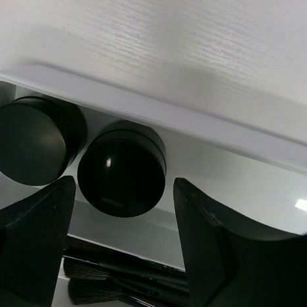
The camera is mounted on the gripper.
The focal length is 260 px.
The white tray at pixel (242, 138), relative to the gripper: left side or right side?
right

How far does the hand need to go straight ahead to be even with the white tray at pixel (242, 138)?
0.9 centimetres

